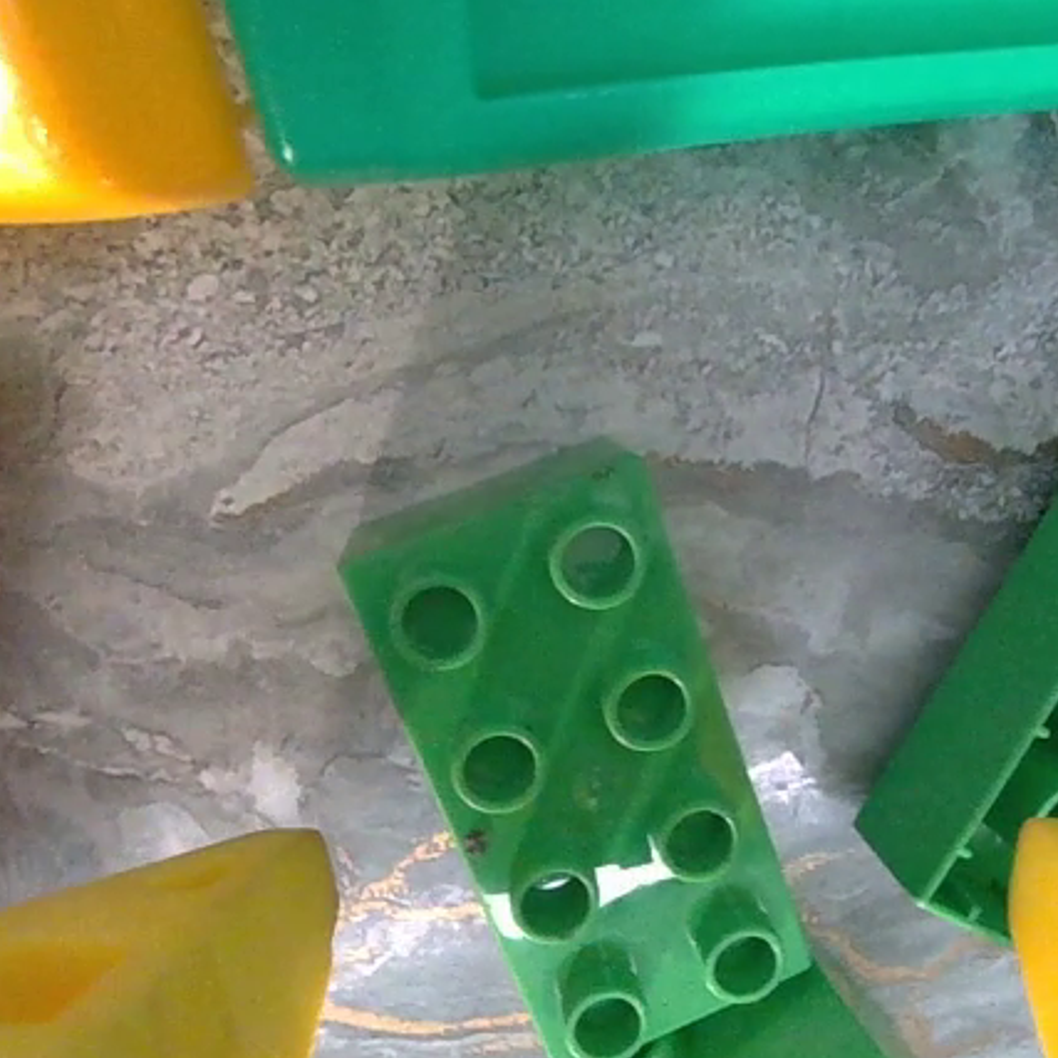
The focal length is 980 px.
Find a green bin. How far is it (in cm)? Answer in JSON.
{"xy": [841, 16], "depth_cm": 7.5}
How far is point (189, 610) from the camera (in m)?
0.109
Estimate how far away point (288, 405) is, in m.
0.107
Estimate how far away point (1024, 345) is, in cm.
12.4
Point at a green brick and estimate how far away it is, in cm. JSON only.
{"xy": [581, 786], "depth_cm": 10.0}
